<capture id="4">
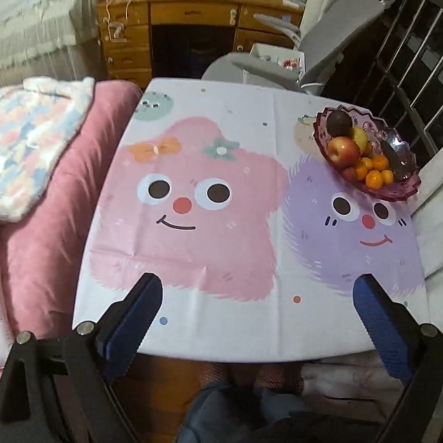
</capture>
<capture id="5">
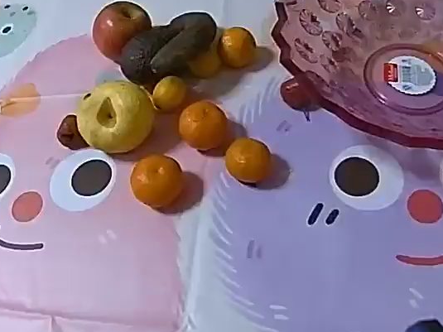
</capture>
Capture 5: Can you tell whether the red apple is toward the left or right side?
Left
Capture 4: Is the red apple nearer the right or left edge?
Right
